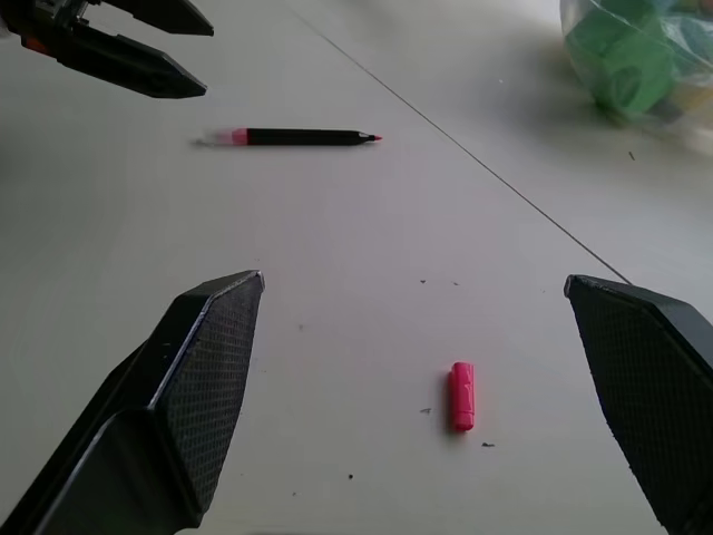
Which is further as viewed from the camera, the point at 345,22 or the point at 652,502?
the point at 345,22

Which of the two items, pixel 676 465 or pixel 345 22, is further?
pixel 345 22

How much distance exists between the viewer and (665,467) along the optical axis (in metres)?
0.068

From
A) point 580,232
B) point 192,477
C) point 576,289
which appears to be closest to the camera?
point 192,477

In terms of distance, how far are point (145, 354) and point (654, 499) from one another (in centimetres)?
8.3

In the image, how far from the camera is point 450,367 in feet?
0.735

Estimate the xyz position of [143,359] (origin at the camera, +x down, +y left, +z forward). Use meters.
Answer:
(0.014, 0.030, 0.064)

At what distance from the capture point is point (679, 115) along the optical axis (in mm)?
381

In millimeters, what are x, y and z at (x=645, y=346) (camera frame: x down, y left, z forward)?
(13, -49, 73)

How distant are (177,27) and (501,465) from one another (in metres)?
0.311

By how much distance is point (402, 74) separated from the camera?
1.420 ft

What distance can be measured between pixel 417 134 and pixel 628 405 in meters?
0.317

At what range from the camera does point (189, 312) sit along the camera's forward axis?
73 millimetres

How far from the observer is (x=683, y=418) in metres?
0.064

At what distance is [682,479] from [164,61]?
0.273m

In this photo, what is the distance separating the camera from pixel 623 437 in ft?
0.259

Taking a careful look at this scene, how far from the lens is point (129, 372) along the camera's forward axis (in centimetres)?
6.3

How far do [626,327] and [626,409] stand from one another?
1.5cm

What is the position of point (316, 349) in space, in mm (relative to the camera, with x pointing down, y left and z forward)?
(42, 17, 224)

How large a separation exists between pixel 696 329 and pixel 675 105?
1.348 feet

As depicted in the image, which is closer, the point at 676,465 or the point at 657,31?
the point at 676,465

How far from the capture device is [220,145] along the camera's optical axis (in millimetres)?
327

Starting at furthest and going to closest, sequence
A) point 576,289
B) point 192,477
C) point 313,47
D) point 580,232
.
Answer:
point 313,47 > point 580,232 > point 576,289 > point 192,477
